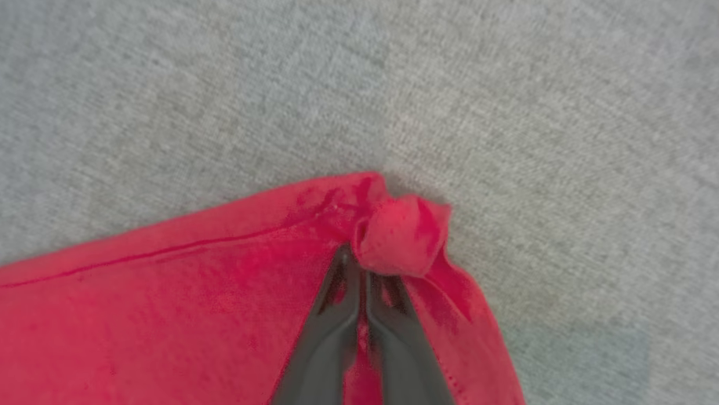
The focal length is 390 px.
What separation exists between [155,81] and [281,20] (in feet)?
0.099

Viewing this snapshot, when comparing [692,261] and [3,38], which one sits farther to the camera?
[692,261]

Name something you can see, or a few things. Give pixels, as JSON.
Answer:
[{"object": "garment", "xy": [397, 240]}]

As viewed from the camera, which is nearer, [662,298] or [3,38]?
[3,38]

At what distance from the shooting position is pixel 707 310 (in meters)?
0.102

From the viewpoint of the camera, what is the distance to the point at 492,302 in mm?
97

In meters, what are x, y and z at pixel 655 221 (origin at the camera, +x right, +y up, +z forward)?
(0.073, -0.005, 0.096)

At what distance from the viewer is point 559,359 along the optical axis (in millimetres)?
101

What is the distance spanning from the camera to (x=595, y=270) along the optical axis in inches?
3.82

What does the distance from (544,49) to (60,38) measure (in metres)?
0.105

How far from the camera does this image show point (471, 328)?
0.095 m

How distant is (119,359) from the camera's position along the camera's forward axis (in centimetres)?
9.1

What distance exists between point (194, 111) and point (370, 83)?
39mm

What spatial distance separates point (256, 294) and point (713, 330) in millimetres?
123

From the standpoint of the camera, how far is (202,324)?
9.1cm

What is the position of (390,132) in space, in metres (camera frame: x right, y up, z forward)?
(0.007, 0.016, 0.088)

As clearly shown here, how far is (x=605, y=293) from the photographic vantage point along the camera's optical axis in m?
0.098
